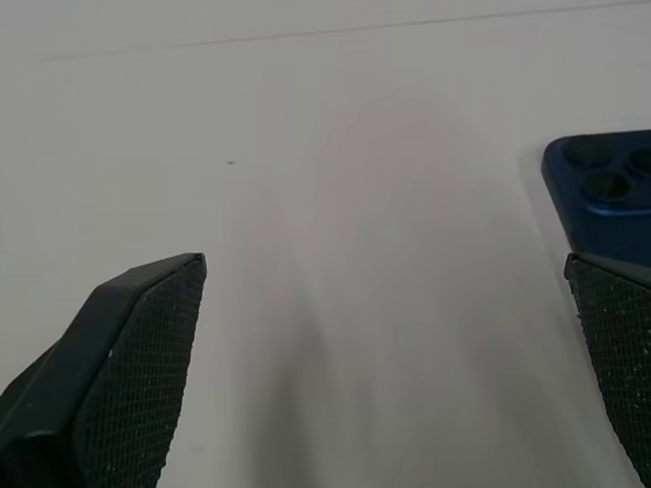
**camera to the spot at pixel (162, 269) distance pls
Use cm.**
About 8.7 cm.

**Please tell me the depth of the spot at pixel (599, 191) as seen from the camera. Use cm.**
Maybe 16.8 cm.

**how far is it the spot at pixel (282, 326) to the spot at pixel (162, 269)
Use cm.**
roughly 7.6 cm

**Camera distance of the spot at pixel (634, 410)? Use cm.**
That's 7.9 cm.

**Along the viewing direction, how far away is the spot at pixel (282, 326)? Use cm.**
15.9 cm or so.

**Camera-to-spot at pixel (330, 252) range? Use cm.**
Estimated at 17.3 cm.

